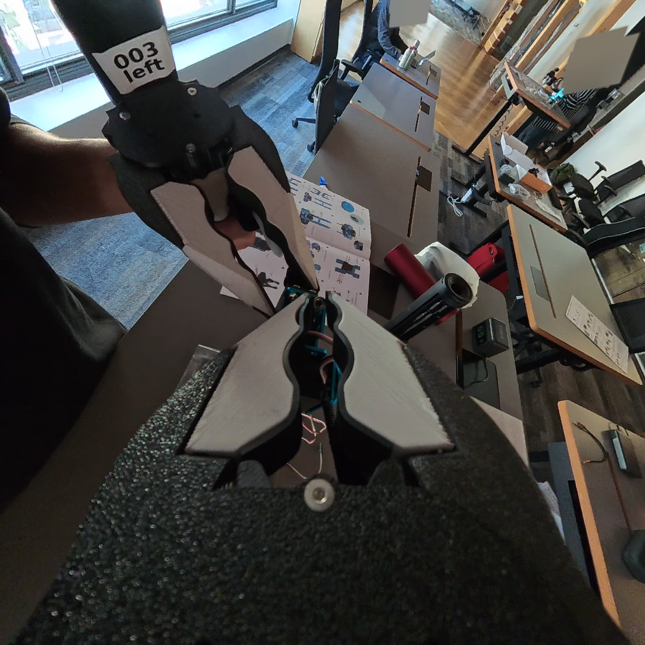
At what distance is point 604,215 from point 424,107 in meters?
3.679

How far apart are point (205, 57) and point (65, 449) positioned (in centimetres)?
316.2

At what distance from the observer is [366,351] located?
0.304ft

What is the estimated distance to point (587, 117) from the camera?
4802 mm

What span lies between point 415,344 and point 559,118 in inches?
160.66

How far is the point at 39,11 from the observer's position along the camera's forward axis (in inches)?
55.87

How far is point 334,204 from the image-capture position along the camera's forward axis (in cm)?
70.4

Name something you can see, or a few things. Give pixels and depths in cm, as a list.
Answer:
- blue bracket (316, 351): 14.0 cm
- open instruction booklet (342, 226): 66.0 cm
- black tube (439, 300): 43.4 cm
- red cylinder (408, 265): 61.9 cm

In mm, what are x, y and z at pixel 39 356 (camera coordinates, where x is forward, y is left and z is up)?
(254, 265, -32)

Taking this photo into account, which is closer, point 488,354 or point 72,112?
point 488,354

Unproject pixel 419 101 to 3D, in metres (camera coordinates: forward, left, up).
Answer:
(2.701, -0.967, 2.204)

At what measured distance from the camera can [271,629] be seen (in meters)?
0.037

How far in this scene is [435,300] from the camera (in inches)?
17.29

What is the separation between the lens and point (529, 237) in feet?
6.197

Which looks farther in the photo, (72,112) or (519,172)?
(519,172)

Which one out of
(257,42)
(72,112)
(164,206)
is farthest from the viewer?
(257,42)

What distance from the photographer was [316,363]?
14.1 cm

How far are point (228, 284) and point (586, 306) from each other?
2303 mm
